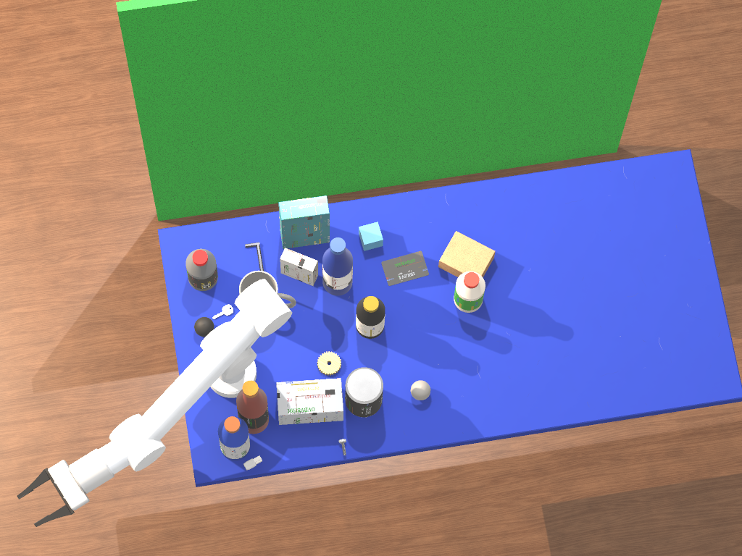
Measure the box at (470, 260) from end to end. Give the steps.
True size ≈ 9.2 cm
Opposite edges: (446, 248), (486, 269)
Size in pixels = √((486 − 446)² + (269 − 248)²) = 45 px
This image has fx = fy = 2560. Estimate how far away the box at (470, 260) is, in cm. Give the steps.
Distance = focal length × true size / size in pixels = 2560 × 9.2 / 45 = 523.4 cm
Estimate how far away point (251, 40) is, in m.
5.231
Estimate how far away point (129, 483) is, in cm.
596.2
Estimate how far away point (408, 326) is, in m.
5.141
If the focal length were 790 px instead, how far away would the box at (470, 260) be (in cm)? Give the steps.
Distance = focal length × true size / size in pixels = 790 × 9.2 / 45 = 161.5 cm
